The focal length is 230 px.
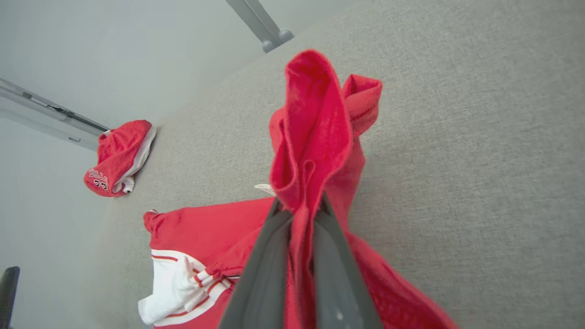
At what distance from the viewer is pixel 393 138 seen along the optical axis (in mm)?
209

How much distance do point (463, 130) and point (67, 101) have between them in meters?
1.450

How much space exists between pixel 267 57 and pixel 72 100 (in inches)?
44.03

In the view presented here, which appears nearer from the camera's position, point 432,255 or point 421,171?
point 432,255

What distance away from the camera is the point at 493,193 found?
0.512 feet

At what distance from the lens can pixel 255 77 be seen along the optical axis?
400mm

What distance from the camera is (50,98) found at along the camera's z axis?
3.191ft

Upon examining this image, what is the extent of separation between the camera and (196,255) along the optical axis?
10.50 inches

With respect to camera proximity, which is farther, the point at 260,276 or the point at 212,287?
the point at 212,287

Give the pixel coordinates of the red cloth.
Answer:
(315,128)

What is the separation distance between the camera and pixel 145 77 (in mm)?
864

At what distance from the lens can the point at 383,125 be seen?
0.718 feet

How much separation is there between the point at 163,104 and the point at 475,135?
112.1 cm

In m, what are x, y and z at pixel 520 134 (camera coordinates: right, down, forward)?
(0.166, -0.021, 0.159)

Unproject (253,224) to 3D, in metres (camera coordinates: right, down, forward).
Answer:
(-0.043, 0.068, 0.249)

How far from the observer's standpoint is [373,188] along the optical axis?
0.202 m

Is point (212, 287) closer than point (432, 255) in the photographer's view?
No

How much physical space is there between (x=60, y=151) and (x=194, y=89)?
58.0cm
